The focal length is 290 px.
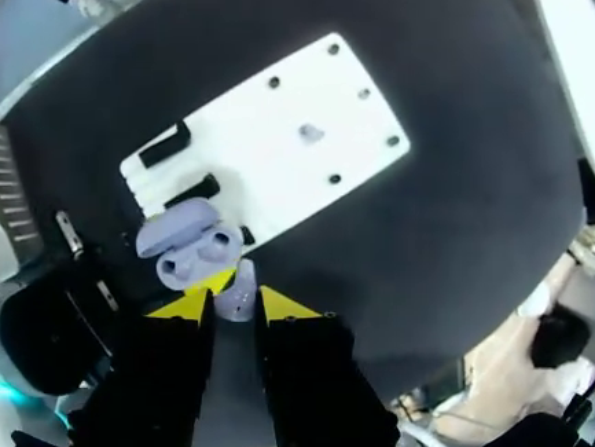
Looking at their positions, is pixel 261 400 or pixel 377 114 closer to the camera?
pixel 377 114

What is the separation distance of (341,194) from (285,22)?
207 mm

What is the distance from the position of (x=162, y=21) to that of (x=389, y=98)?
28.9 centimetres

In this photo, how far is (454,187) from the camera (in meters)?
0.322

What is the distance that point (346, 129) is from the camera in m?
0.296

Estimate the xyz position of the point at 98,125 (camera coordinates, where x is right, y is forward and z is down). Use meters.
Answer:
(-0.236, 0.274, -0.113)

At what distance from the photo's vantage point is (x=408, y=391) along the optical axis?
365 mm

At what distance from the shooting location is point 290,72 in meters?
0.283

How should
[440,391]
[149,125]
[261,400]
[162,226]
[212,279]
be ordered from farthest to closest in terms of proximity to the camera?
[440,391] > [261,400] > [149,125] > [212,279] > [162,226]

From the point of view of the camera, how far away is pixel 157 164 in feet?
0.933

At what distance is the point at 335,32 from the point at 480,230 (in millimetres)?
306

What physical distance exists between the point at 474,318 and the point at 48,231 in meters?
0.608

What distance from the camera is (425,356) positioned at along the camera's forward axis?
0.357 meters

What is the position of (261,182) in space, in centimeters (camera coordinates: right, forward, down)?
(-3.7, 29.7, -4.3)

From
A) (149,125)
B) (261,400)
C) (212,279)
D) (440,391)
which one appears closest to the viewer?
(212,279)

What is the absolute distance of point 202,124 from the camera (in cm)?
28.3

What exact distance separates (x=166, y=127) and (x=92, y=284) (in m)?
0.197

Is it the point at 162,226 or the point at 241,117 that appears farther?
the point at 241,117

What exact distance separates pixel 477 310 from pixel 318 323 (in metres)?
0.379

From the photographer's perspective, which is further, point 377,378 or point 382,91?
point 377,378

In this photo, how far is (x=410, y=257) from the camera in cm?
33.0

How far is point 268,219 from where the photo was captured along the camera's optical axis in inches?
11.99

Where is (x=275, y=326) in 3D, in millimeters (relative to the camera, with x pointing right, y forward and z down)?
(-6, 93, 35)
